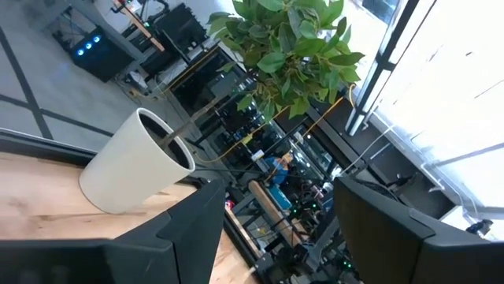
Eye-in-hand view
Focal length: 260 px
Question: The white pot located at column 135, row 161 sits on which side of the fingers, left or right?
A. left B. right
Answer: A

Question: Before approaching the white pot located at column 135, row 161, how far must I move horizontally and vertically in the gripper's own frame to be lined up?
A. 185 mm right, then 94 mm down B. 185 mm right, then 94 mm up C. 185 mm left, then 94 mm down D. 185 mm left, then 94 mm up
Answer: C

